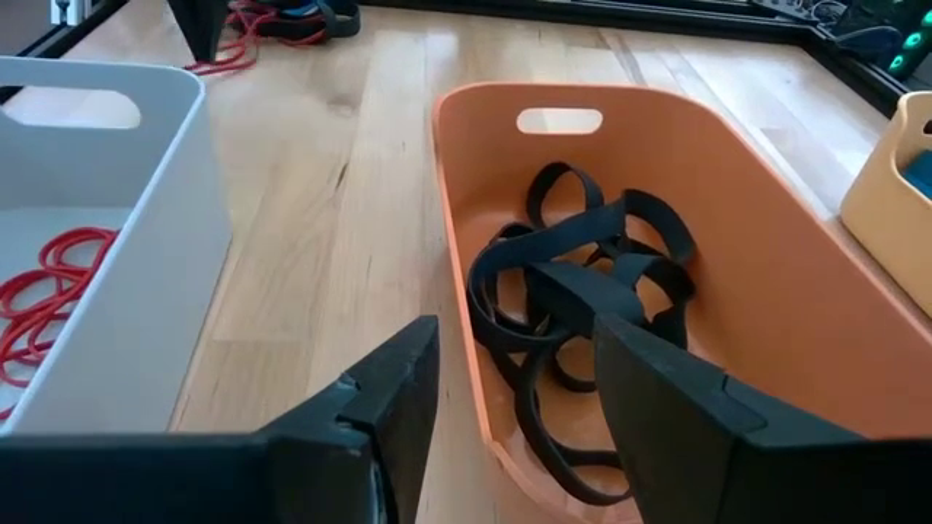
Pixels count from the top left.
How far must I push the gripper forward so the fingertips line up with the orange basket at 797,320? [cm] Around 7.2 centimeters forward.
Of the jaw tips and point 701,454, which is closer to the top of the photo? The jaw tips are closer to the top edge than point 701,454.
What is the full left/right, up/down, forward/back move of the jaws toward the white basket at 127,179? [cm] 18.4 centimeters left, 1.0 centimeters up and 14.4 centimeters forward, relative to the hand.
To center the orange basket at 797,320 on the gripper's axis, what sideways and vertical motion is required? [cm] The sideways and vertical offset from the gripper's axis to the orange basket at 797,320 is 12.2 centimeters right and 3.3 centimeters down.
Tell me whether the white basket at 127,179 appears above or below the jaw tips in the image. The white basket at 127,179 appears above the jaw tips in the image.
